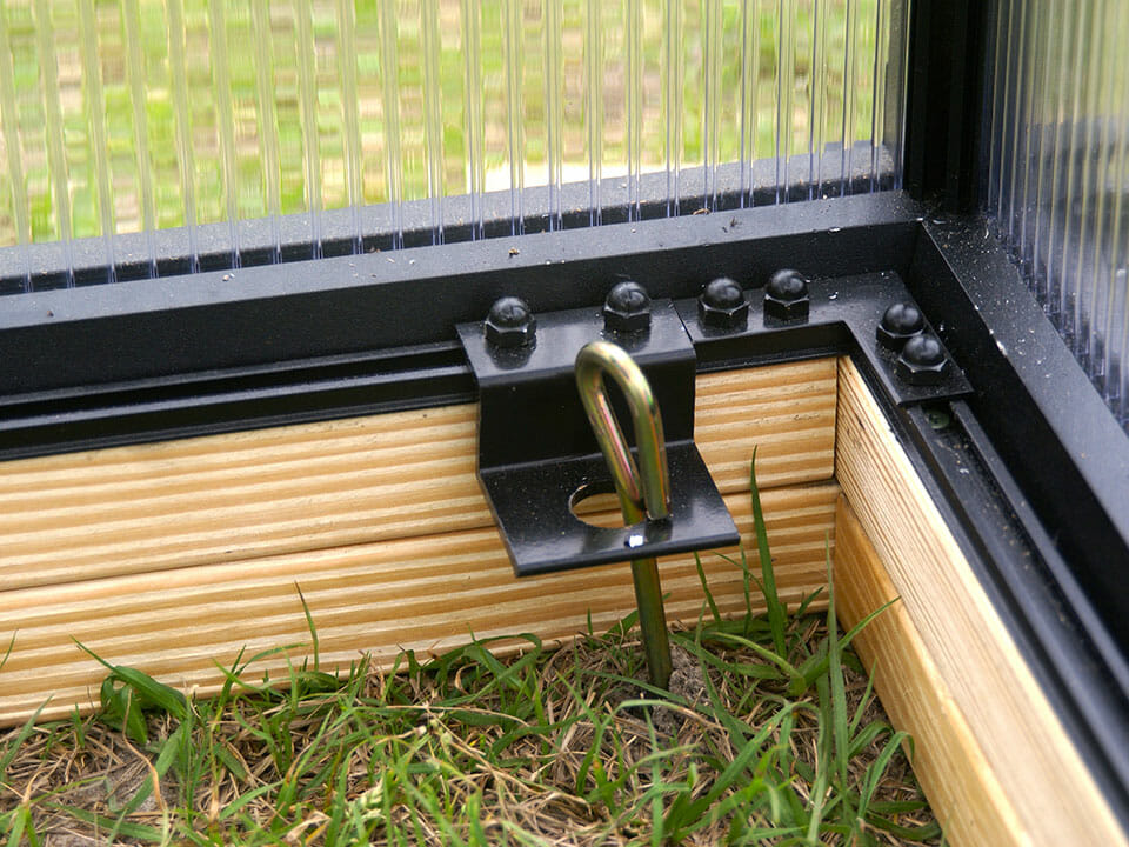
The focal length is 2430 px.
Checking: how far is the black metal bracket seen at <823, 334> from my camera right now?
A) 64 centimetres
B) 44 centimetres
A
